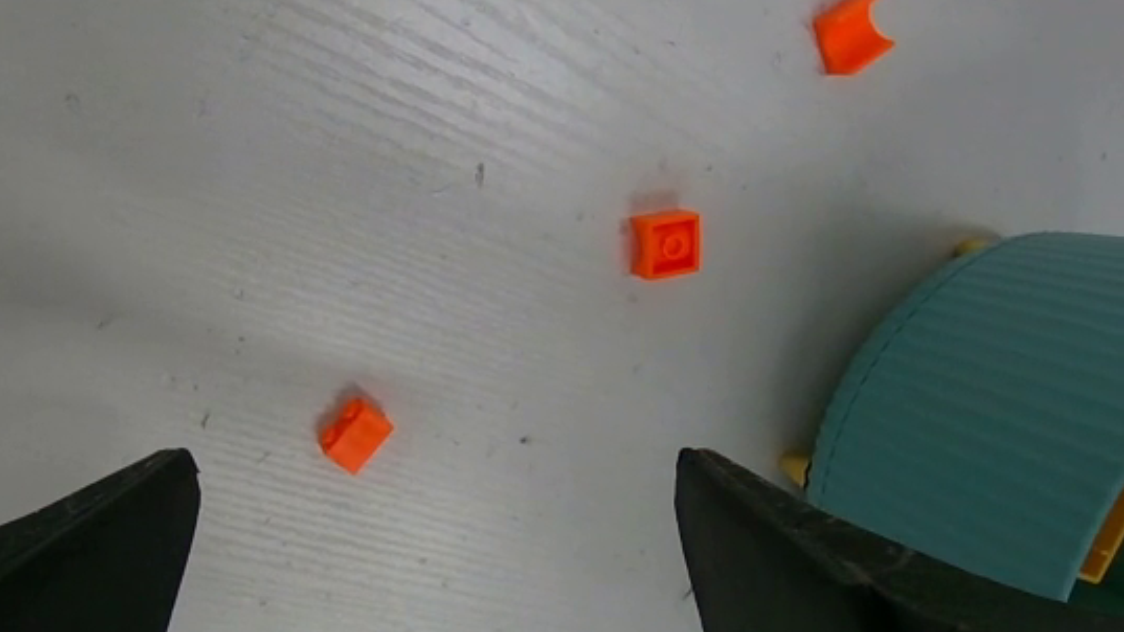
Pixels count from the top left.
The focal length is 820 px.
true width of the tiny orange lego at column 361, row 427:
1.6cm.
